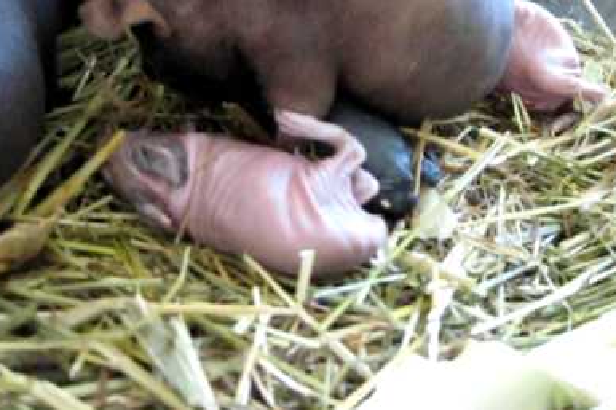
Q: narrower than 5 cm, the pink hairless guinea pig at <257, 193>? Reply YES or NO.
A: YES
